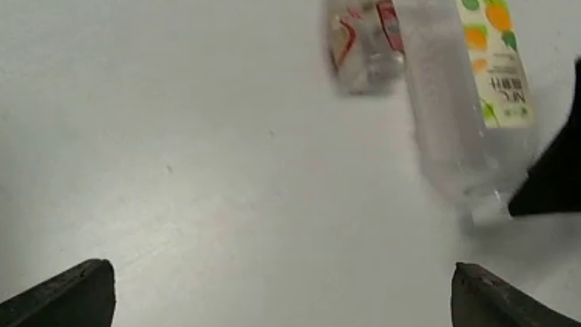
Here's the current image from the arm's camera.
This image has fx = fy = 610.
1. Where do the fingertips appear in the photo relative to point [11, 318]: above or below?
In the photo, the fingertips are above point [11, 318].
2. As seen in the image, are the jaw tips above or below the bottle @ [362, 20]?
The jaw tips appear below the bottle @ [362, 20] in the image.
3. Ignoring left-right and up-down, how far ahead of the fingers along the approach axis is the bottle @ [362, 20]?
36.1 cm from the fingertips.
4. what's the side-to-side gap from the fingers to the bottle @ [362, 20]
Roughly 5.5 cm to the right for the bottle @ [362, 20].
